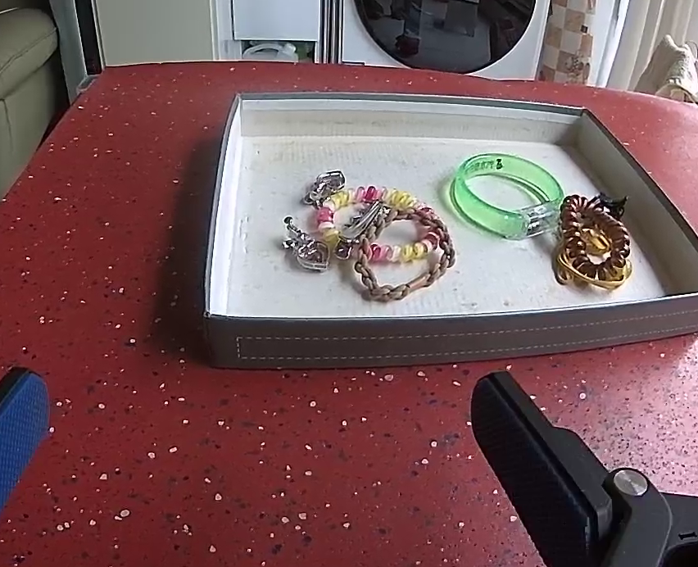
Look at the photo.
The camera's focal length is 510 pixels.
Please report the distance between the lens and the spot at pixel (251, 5). Report lengths in cm.
About 114.7 centimetres.
What's the camera's distance to the spot at pixel (182, 129) in cm?
About 37.0 centimetres.
Work out how far the spot at pixel (544, 432) is from the camera's viewpoint. Report lengths in cm.
About 8.6 centimetres.
Give the depth of the spot at pixel (352, 6) relative to the camera. Report lengths in cm.
About 113.2 centimetres.
Camera-to-spot at pixel (313, 194) range in cm?
About 30.1 centimetres.
